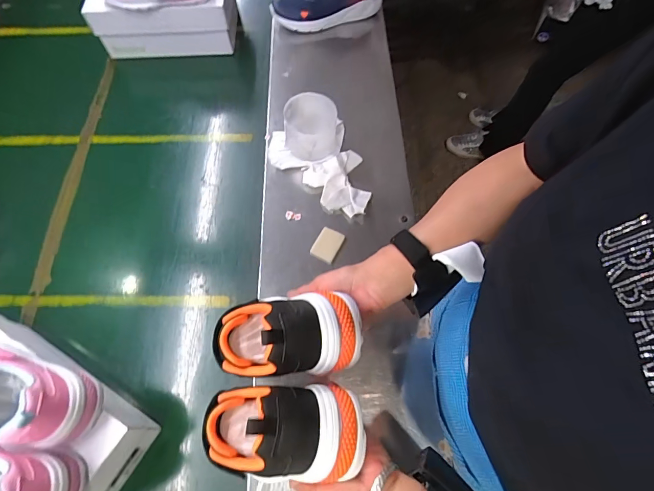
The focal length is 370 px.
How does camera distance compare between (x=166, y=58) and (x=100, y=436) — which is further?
(x=166, y=58)

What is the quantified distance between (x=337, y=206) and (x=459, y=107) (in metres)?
1.37

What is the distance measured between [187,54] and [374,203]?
58.1 cm

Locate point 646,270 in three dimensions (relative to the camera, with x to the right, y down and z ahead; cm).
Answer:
(16.8, 1.3, 19.4)

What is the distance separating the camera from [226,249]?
652 mm

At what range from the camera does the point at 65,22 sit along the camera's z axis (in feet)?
3.08

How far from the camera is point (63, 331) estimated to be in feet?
1.93

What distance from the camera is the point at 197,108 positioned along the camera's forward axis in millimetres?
979

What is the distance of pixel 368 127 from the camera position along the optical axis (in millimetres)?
748

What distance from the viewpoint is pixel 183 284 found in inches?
24.32

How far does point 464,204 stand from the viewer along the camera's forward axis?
37.4 cm

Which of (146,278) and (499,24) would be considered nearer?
(146,278)

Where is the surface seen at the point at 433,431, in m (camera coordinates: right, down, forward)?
(0.155, 0.269, 0.532)

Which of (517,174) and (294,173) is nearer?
(517,174)

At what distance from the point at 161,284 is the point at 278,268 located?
0.20 m

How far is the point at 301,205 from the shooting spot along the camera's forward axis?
2.162 ft

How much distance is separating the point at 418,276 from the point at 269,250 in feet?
1.02

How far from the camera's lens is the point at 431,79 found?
1.80 meters

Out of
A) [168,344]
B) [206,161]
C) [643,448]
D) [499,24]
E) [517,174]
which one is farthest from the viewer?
[499,24]

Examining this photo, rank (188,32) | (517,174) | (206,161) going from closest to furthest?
(517,174) → (206,161) → (188,32)

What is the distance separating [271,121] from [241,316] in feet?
1.56

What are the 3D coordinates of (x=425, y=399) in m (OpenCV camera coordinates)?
(0.149, 0.232, 0.556)

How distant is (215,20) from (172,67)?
163 mm
